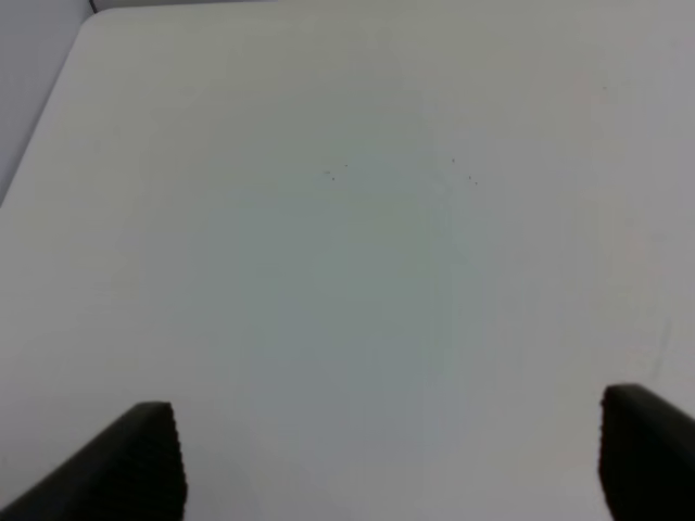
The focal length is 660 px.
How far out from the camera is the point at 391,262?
1.416ft

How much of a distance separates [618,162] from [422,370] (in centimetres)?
21.5

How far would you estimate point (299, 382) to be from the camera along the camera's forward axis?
0.387 metres

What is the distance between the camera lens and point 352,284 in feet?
1.391

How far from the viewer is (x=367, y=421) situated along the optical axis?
14.53 inches

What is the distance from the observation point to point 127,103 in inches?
21.48

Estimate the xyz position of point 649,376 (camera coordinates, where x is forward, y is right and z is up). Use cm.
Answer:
(37.2, 16.6, -6.3)

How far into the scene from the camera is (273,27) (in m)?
0.593

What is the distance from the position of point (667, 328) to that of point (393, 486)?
18.5 centimetres

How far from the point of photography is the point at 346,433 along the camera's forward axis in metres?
0.366

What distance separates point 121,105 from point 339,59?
0.605 feet

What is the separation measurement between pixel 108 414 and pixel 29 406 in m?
0.047

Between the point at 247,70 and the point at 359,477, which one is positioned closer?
the point at 359,477

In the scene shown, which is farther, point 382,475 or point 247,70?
point 247,70

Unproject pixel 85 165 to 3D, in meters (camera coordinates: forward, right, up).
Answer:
(0.505, -0.204, 0.074)

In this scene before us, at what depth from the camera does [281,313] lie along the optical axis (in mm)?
416

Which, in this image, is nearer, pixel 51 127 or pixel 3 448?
pixel 3 448

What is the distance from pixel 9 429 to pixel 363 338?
0.209 meters

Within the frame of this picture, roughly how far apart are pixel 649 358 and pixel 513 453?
0.324 feet

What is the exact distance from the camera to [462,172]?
1.549 feet

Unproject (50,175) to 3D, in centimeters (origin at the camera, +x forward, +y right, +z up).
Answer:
(50.1, -22.8, 6.6)
